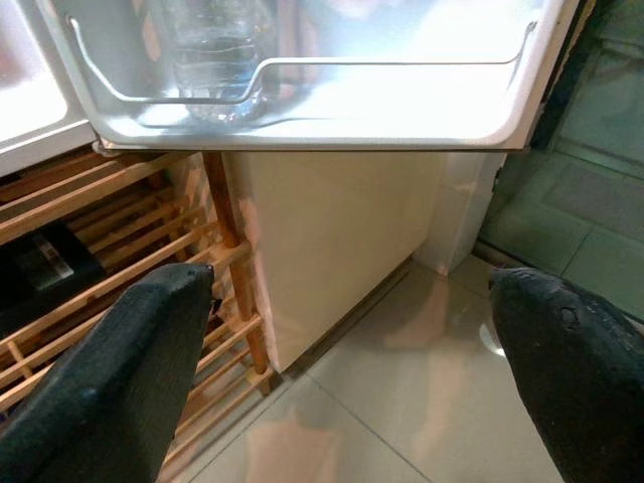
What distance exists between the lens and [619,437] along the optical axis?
6.2 centimetres

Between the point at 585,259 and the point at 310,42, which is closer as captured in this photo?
the point at 310,42

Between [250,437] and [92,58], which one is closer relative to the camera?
[92,58]

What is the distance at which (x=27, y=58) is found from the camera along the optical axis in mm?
399

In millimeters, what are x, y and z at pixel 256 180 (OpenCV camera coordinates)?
(-86, -73, 516)

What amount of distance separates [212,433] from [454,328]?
0.58m

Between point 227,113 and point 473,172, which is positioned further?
point 473,172

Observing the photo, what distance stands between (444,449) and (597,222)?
0.69 m

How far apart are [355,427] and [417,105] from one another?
719 millimetres

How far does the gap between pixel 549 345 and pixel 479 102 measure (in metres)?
0.27

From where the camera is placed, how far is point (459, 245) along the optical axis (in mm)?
980

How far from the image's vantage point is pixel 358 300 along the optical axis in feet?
2.98

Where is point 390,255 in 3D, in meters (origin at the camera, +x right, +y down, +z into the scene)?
(0.148, 0.037, 0.911)

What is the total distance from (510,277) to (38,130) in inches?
17.54

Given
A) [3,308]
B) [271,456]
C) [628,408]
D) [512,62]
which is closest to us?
[628,408]

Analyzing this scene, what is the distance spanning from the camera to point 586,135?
0.97 metres

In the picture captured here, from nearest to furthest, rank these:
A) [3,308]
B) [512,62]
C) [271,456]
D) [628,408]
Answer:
[628,408] < [512,62] < [3,308] < [271,456]

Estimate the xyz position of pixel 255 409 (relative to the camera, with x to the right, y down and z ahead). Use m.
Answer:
(-0.147, 0.363, 0.872)

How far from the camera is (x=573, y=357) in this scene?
70mm

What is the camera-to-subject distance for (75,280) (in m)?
0.50

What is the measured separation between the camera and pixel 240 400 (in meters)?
0.85

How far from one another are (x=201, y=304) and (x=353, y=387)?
0.86 meters

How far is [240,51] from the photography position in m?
0.32
